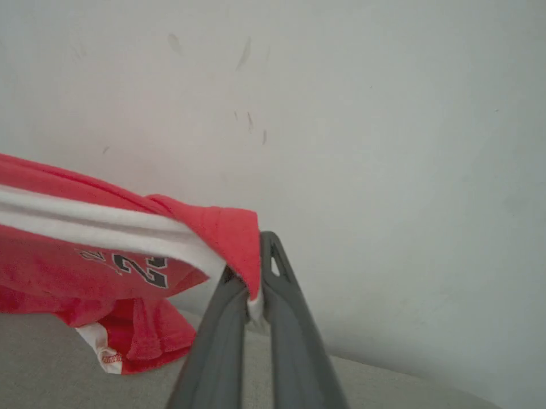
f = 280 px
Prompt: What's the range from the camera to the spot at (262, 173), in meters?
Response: About 0.304 m.

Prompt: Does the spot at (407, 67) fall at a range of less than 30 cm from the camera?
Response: Yep.

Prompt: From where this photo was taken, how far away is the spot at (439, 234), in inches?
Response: About 12.1 in.

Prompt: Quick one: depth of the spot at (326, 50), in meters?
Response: About 0.236 m.

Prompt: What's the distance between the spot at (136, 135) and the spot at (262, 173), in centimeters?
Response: About 14.6 cm.

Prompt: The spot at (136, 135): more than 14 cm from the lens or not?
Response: Yep.

